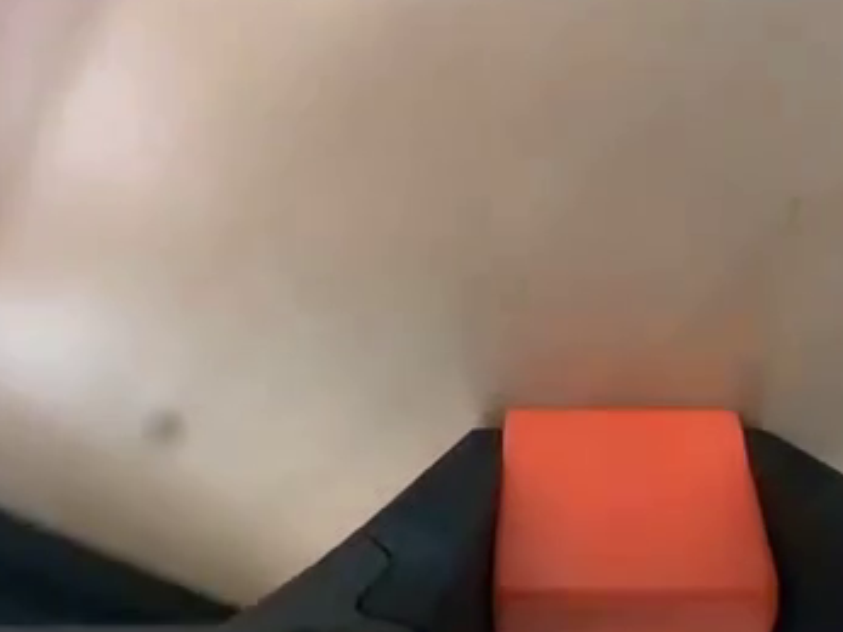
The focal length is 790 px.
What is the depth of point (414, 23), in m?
0.07
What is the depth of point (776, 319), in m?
0.08
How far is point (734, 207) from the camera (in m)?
0.08
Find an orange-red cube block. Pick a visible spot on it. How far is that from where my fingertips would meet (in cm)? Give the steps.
Where the fingertips would meet: at (609, 469), depth ≈ 11.0 cm
Orange-red cube block: at (627, 540), depth ≈ 8.3 cm
Ahead = object depth − fingertip depth = 8.3 − 11.0 = -2.7 cm
Right of the fingertips ≈ 0.0 cm
Down from the fingertips ≈ 0.3 cm
Distance = √(ahead² + right² + down²) = √((-2.7)² + 0.0² + 0.3²) = 2.7 cm
